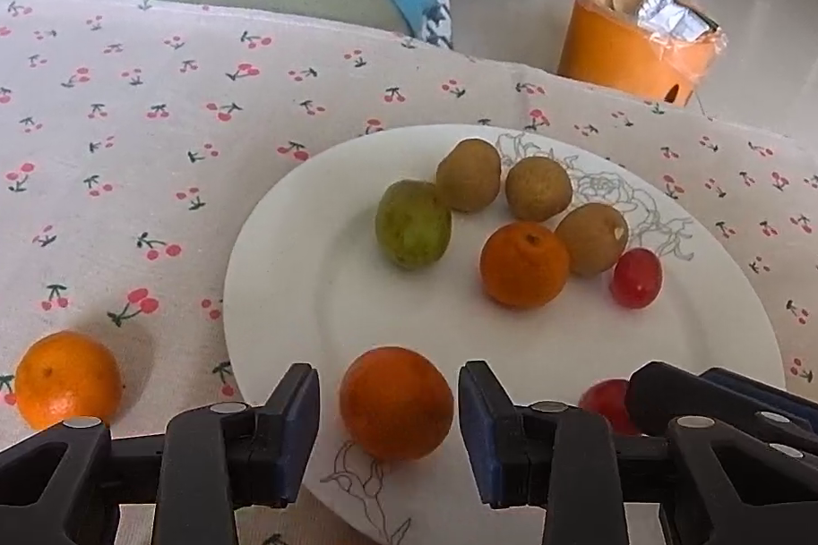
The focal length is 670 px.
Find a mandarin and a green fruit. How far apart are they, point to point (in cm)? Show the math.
Mandarin: pixel (522, 264), depth ≈ 22.6 cm
Green fruit: pixel (410, 223), depth ≈ 23.2 cm
Gap in the image plane ≈ 4.1 cm
Depth gap = 23.2 - 22.6 = 0.6 cm
Distance = sqrt(gap in the image plane^2 + depth gap^2) = sqrt(4.1^2 + 0.6^2) = 4.1 cm
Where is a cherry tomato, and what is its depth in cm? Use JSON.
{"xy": [636, 278], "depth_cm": 23.7}
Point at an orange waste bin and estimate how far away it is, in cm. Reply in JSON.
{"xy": [639, 46], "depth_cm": 70.0}
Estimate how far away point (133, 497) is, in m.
0.090
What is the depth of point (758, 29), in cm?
158.5
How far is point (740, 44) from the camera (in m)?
1.445
